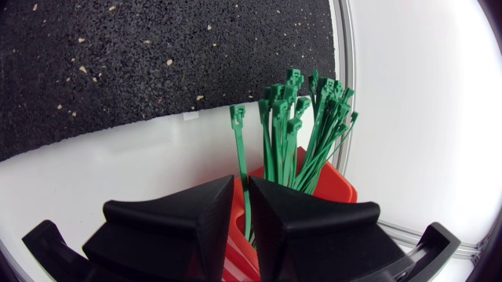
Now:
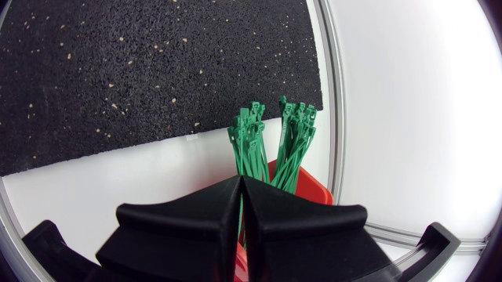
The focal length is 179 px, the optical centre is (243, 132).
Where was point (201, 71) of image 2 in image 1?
[209, 27]
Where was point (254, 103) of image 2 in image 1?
[295, 71]
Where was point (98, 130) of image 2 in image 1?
[60, 106]
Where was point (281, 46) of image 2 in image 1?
[301, 16]
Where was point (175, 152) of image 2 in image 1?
[169, 134]
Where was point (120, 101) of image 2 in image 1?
[92, 62]
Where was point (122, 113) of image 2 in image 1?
[94, 80]
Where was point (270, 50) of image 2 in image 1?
[290, 17]
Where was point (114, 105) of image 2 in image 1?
[82, 68]
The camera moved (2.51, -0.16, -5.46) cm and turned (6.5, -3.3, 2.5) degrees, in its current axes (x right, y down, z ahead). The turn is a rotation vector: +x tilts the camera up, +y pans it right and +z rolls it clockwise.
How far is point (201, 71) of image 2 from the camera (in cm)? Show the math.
Match in image 1: (209, 27)
Lens distortion: too large to triangulate
Depth by eye ≈ 19.5 cm
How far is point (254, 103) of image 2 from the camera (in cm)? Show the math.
Match in image 1: (295, 71)
Lens distortion: small
With the camera's turn undone = (295, 71) rotated by (-6.5, 3.3, -2.5) degrees = (302, 90)
Parallax in x = 302 - 254 = 48 px
Pixels from centre = 302 - 243 = 59 px
Depth = (focal length × move right - pixels from centre × move ahead) / parallax = (179 × 2.51 - 59 × (-5.46)) / 48 = (449.29 - (-322.14)) / 48 = 771.43 / 48 = 16.1 cm
